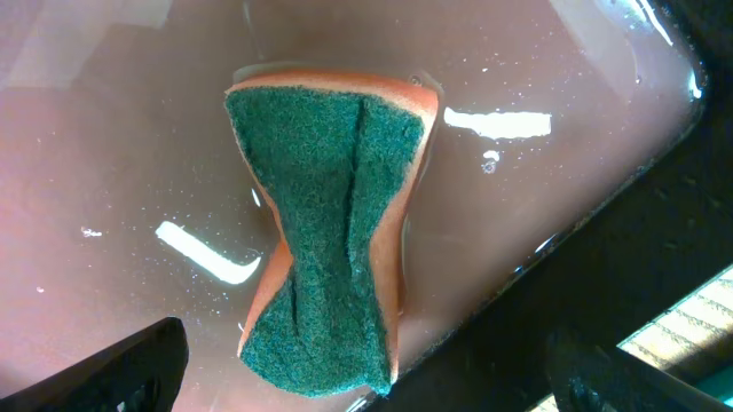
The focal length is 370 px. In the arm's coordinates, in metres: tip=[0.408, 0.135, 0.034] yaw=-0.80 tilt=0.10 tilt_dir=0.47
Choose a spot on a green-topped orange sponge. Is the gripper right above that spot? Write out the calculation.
Green-topped orange sponge: at (326, 230)
Spot straight below the gripper: (363, 311)
Offset right in the picture: about -0.010 m
Offset up in the picture: about 0.025 m
Picture right, in the arm's axes = (cos(yaw), sin(yaw)) = (cos(-0.80), sin(-0.80)) = (0.697, -0.717)
Picture up, in the arm's axes = (-sin(yaw), cos(yaw)) = (0.717, 0.697)
Move = offset right * picture right + offset up * picture up = -0.010 * (0.697, -0.717) + 0.025 * (0.717, 0.697) = (0.011, 0.025) m
New position = tip + move = (0.408, 0.135) + (0.011, 0.025) = (0.419, 0.160) m
Distance to move = sqrt(0.011^2 + 0.025^2) = 0.027 m
Lined up (within 0.02 m)? 0.027 >= 0.02, so no
